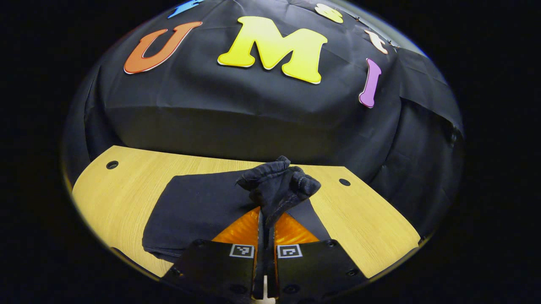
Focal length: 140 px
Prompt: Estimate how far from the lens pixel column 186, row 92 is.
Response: Estimated at 11.8 inches.

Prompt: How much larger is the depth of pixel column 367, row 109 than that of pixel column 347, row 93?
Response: Pixel column 367, row 109 sits 2.9 inches further back.

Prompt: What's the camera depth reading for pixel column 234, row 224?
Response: Its depth is about 3.9 inches.

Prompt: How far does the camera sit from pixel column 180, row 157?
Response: Pixel column 180, row 157 sits about 15.0 inches away.

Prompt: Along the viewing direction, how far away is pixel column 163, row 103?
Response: It's 11.2 inches away.

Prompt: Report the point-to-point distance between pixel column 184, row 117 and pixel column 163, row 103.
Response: approx 3.7 inches

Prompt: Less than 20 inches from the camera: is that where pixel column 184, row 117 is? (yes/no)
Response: Yes.

